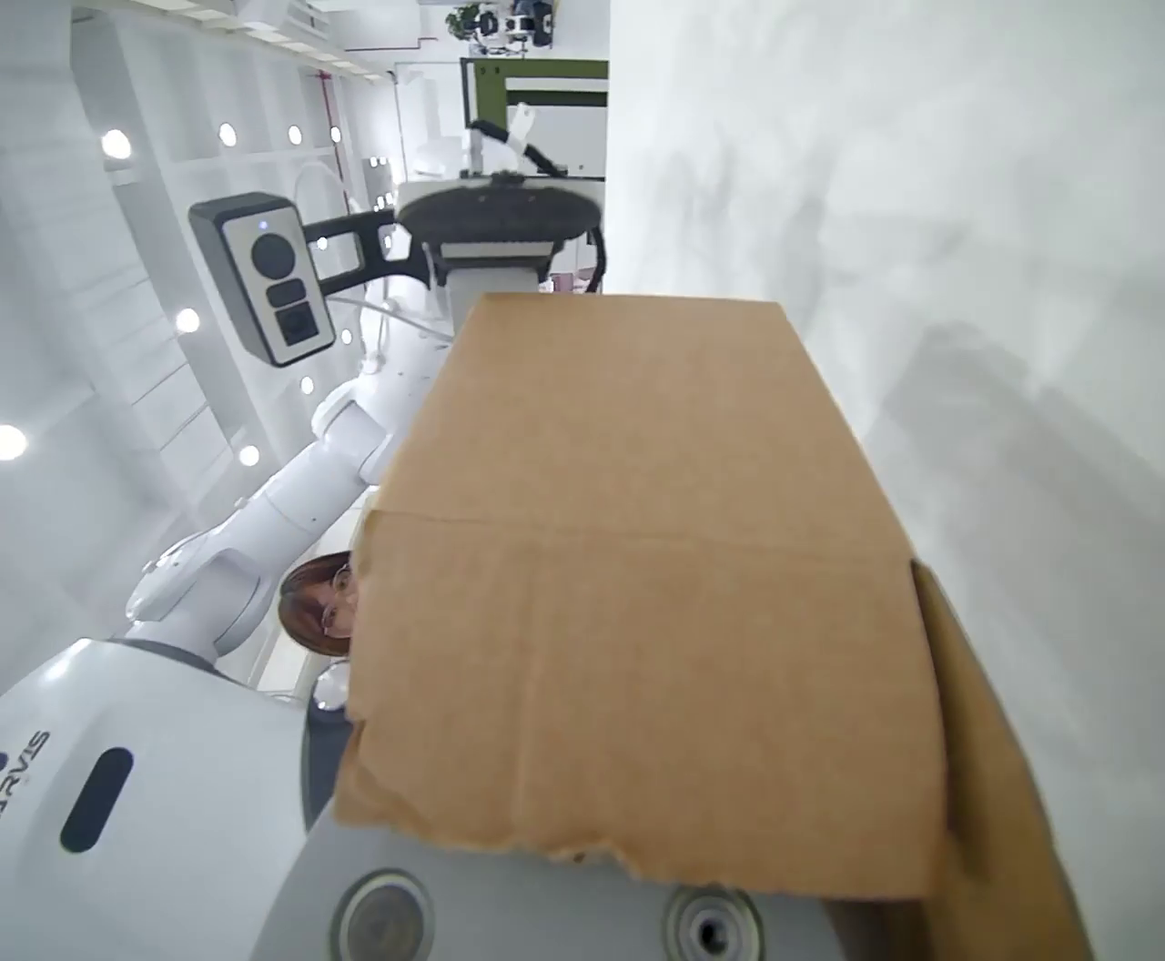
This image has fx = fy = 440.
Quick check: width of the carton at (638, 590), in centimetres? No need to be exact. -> 8
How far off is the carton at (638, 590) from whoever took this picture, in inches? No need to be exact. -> 2
